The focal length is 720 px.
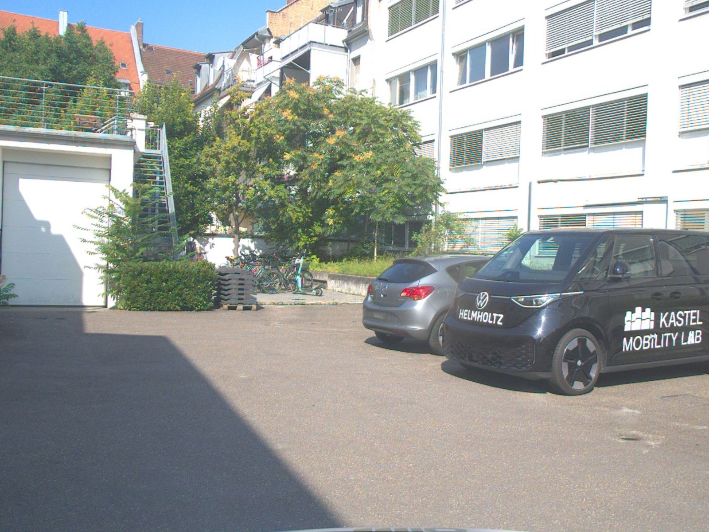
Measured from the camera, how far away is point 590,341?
8098mm

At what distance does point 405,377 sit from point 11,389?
13.8 ft

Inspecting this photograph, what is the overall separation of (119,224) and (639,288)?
1307cm

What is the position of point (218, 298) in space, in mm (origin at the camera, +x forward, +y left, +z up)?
(17754, 3360, -764)

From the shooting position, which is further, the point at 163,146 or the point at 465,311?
the point at 163,146

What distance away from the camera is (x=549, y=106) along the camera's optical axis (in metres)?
22.8

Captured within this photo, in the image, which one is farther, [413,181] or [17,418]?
[413,181]

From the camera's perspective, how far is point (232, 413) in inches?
253

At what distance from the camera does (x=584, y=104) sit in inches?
843

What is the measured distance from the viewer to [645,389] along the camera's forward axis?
8.37 m

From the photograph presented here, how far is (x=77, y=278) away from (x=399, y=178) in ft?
36.2

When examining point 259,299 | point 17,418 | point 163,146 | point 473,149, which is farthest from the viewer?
point 473,149

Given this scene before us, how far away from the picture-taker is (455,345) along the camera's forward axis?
28.8 feet

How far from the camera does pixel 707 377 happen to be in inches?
364

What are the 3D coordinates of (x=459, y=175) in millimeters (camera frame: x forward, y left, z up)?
(27457, -4053, 3330)

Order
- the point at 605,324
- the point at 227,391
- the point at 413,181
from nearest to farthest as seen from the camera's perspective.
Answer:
1. the point at 227,391
2. the point at 605,324
3. the point at 413,181

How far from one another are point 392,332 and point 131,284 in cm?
764

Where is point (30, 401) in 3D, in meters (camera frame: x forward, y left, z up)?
(6.54, 2.92, -1.17)

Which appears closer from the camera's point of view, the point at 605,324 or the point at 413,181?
the point at 605,324

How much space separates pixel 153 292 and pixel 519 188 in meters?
13.1

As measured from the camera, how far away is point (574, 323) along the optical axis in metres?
8.23

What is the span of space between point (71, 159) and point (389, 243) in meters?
13.1

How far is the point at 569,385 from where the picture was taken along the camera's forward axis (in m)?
7.94
